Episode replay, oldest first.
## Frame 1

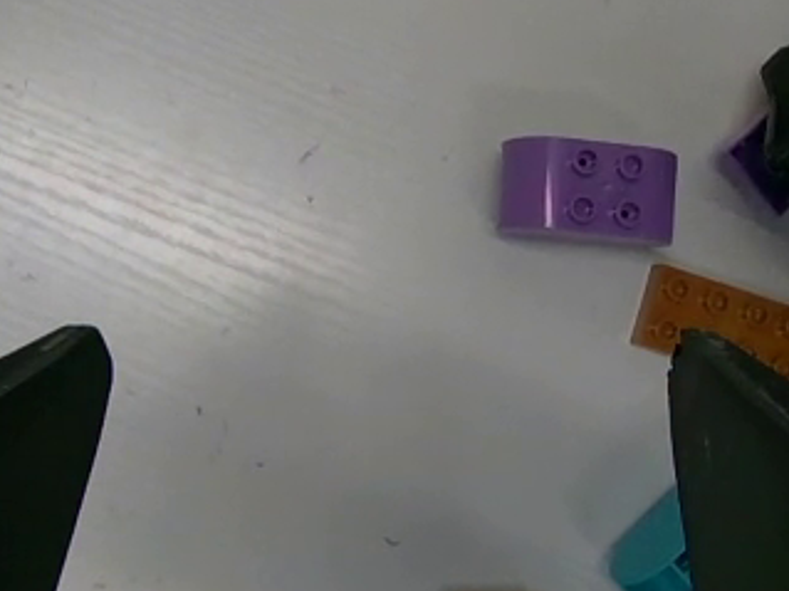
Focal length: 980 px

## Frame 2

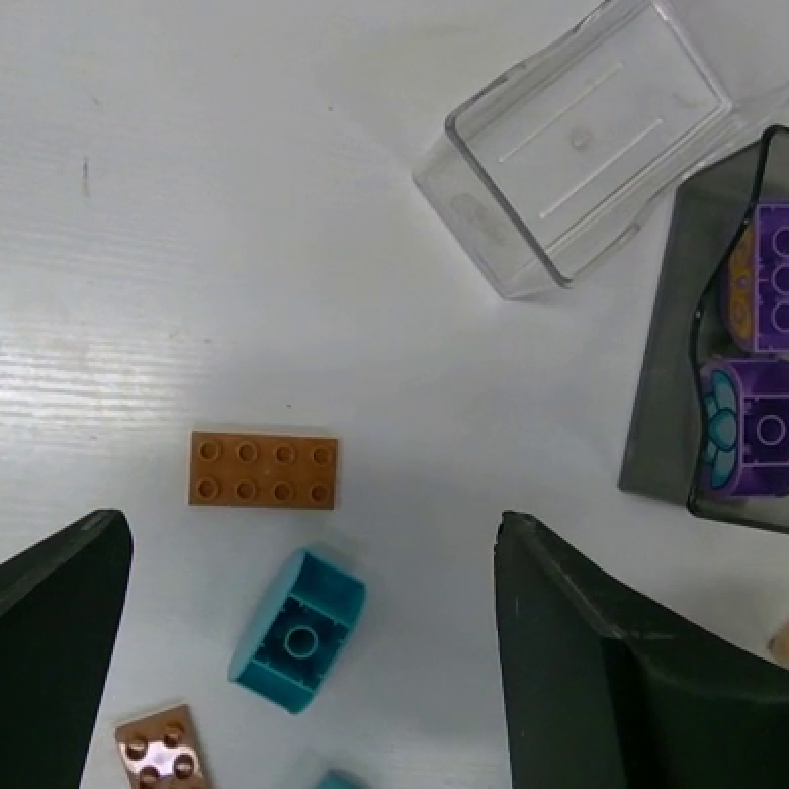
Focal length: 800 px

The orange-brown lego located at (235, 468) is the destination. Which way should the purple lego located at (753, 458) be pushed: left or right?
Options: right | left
left

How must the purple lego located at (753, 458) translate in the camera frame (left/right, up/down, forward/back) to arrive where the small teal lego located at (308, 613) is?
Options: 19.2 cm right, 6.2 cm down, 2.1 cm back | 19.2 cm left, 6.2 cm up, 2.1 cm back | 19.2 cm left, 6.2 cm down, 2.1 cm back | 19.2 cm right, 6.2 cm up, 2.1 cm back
19.2 cm left, 6.2 cm down, 2.1 cm back

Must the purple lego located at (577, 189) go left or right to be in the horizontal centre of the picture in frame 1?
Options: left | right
left

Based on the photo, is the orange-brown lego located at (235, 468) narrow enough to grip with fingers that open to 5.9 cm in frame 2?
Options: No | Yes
Yes

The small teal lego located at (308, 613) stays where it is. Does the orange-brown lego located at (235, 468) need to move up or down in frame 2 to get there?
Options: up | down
down

